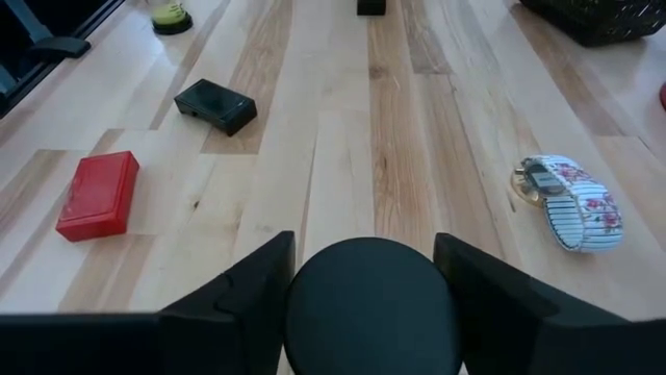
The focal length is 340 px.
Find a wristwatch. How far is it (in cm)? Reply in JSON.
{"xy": [552, 182], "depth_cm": 21.9}
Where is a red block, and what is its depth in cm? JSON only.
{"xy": [96, 209], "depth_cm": 20.9}
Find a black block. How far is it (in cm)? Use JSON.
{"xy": [209, 102], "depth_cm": 27.7}
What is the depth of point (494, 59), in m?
0.343
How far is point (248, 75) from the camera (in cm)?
32.9
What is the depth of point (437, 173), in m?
0.246
